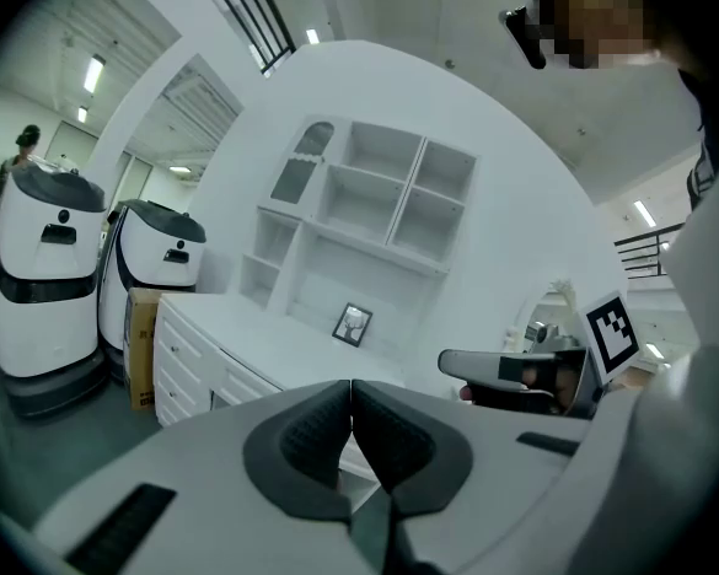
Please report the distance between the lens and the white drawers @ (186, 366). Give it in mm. 493 mm
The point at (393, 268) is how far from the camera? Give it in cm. 106.1 cm
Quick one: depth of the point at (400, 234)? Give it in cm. 107.1 cm
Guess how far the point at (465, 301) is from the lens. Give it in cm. 102.6 cm
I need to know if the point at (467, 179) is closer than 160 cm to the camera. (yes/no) yes
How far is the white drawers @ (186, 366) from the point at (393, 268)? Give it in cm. 108.0 cm
